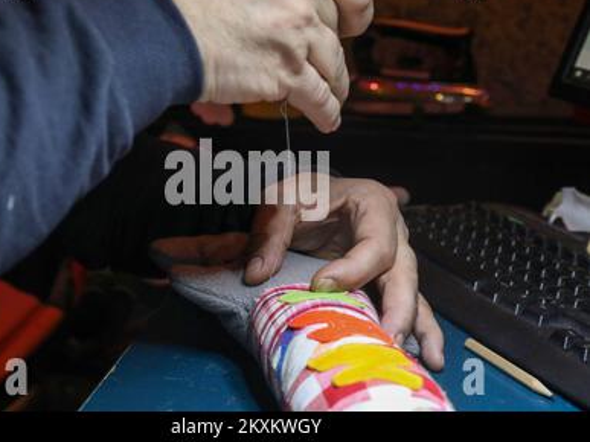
the spot at pixel <470, 340> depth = 915 millimeters
the plush toy at <316, 342> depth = 774 millimeters
the wooden stick at <508, 368> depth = 876 millimeters
the spot at pixel <543, 269> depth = 1009 millimeters
the spot at pixel <29, 180> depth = 699 millimeters
